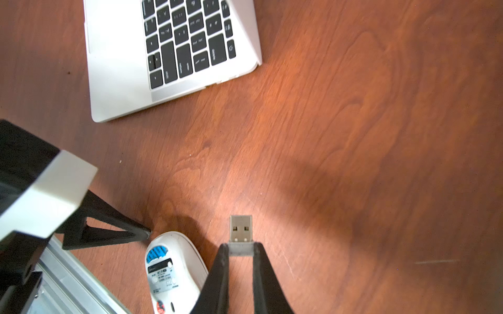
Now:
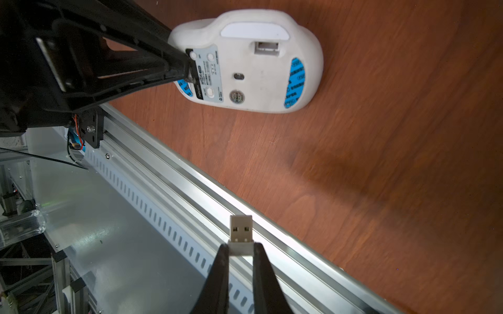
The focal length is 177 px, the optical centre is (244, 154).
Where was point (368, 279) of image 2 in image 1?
out of view
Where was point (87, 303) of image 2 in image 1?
out of view
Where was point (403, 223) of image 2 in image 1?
out of view
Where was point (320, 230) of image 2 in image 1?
out of view
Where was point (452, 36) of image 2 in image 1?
[351, 267]
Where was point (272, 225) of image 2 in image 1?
out of view
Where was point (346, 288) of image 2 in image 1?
out of view
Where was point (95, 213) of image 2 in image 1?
out of view
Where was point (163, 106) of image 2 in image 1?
[116, 253]
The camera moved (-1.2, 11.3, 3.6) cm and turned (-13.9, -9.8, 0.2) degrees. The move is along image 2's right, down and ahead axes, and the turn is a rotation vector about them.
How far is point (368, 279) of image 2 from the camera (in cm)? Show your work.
Same point in image 1: out of view, so can't triangulate
Depth by eye: about 14.6 cm
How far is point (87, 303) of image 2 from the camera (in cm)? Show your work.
Same point in image 1: out of view, so can't triangulate
Depth by eye: about 52.7 cm
